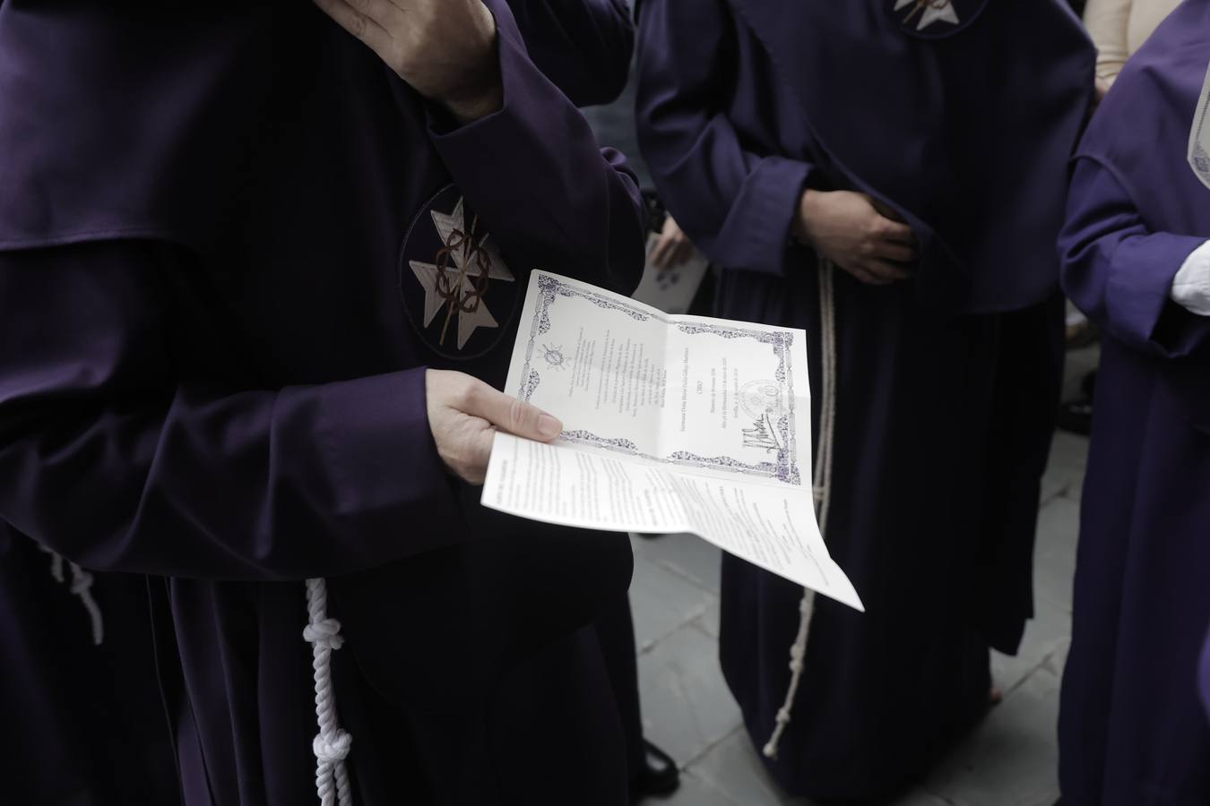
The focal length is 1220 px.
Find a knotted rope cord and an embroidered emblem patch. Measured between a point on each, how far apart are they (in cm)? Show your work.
Knotted rope cord: pixel (818, 490), depth ≈ 164.5 cm
Embroidered emblem patch: pixel (455, 279), depth ≈ 98.2 cm
Gap across the image ≈ 46.2 cm
Depth gap = 164.5 − 98.2 = 66.3 cm
Total distance = √(gap across the image² + depth gap²) = √(46.2² + 66.3²) = 80.8 cm
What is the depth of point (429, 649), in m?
1.016
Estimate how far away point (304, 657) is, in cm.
103.2
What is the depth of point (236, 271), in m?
0.914
